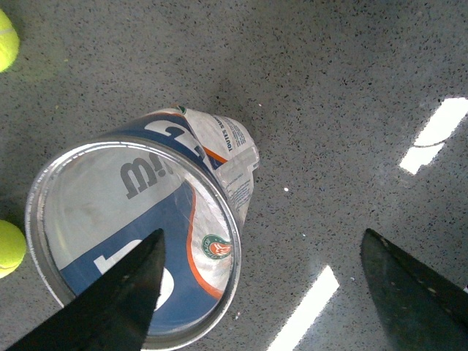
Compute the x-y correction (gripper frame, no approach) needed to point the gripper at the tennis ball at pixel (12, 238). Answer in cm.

Left by 25.4 centimetres / down by 14.7 centimetres.

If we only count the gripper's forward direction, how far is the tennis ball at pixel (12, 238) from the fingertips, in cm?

16.8 centimetres.

